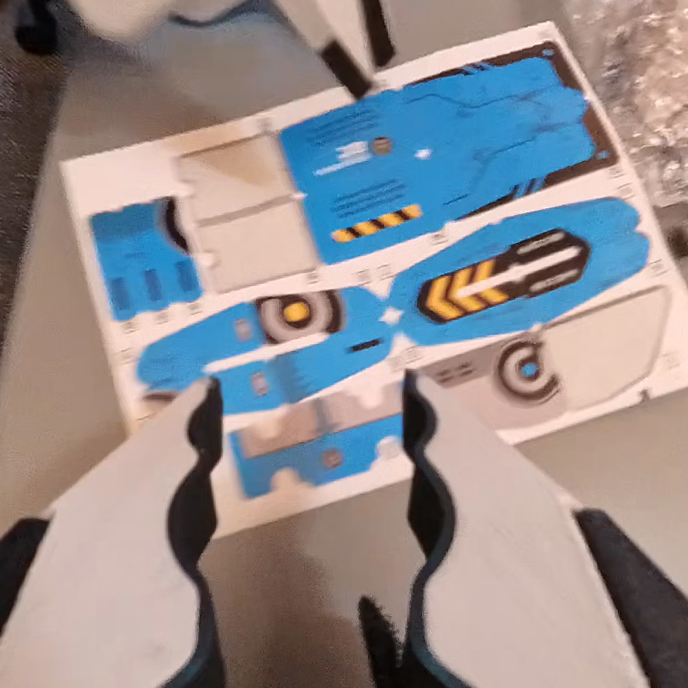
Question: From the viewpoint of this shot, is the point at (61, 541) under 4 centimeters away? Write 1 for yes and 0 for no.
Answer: 0

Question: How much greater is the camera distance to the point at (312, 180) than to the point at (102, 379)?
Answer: Approx. 3.1 centimeters.

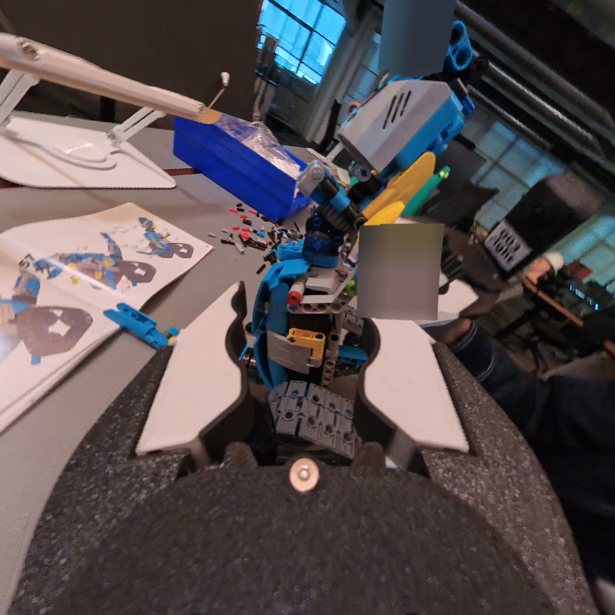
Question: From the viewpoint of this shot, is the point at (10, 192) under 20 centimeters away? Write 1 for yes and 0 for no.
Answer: 0

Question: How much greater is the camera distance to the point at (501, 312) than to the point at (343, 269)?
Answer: Approx. 376.8 centimeters.

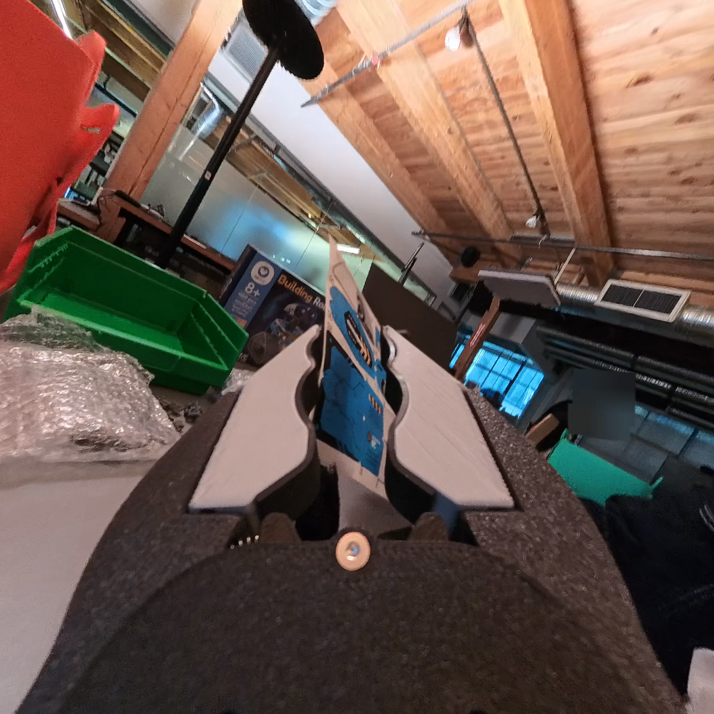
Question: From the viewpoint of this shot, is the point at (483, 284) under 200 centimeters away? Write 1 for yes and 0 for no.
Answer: 1

